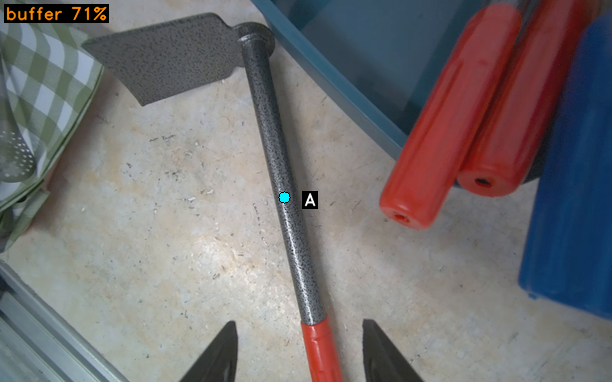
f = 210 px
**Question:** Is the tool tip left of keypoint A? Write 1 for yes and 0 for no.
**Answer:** 0

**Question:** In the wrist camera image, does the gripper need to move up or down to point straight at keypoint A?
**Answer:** Up

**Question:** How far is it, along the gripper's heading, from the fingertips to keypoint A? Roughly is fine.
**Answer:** Approximately 9 cm

